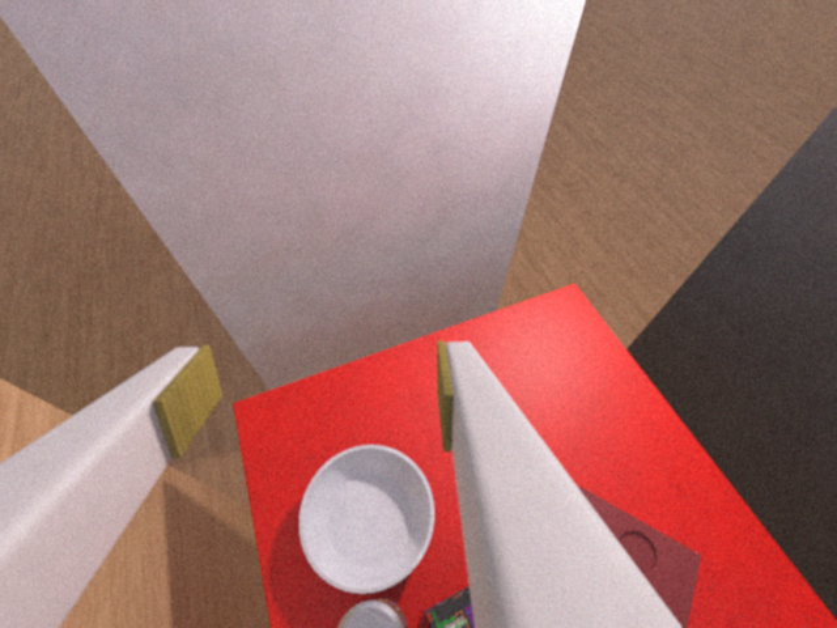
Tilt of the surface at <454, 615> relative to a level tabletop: 0°
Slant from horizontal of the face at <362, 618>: 1°
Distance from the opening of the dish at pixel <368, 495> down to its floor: 35 millimeters
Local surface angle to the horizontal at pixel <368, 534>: 0°
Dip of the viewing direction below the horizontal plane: 56°
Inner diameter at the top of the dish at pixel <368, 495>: 134 millimeters
